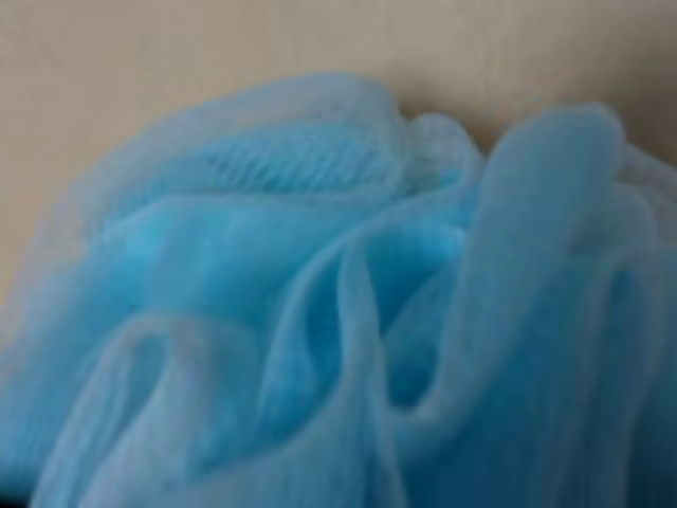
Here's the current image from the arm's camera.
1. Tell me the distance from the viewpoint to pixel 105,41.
143 mm.
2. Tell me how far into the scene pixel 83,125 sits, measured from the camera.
146 mm.
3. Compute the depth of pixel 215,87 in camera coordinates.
145 mm.
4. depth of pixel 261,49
144 mm.
